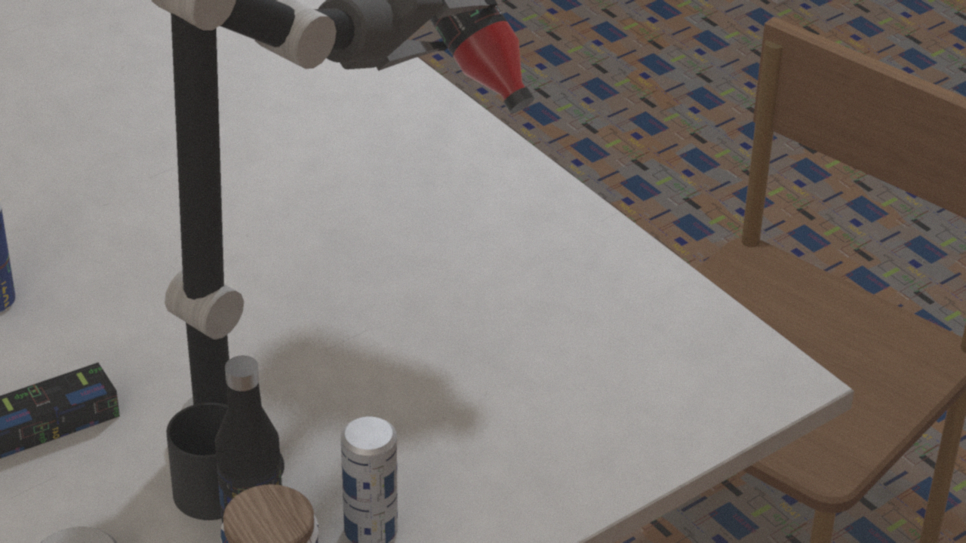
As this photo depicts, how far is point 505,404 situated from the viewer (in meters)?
2.247

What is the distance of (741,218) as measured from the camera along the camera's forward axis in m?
4.054

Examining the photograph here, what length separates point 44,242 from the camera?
8.025 ft

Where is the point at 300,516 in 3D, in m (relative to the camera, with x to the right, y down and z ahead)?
(-0.165, 0.222, 1.931)

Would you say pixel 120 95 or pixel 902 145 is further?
pixel 902 145

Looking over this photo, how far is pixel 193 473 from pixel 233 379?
176 mm

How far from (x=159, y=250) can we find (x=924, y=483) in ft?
5.170

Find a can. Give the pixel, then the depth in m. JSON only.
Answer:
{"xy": [369, 480], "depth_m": 2.019}

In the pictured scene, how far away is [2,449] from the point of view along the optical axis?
2165 mm

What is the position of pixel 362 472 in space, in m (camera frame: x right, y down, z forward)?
(-0.114, 0.190, 2.013)

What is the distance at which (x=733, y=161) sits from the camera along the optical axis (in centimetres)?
419.6

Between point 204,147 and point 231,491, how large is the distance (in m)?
0.325

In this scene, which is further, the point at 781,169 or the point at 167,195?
the point at 781,169

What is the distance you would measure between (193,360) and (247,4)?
39.9 centimetres

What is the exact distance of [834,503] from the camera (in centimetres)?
283.2

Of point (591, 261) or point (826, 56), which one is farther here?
point (826, 56)

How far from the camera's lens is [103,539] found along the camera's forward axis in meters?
2.039

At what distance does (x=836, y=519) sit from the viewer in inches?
135.43
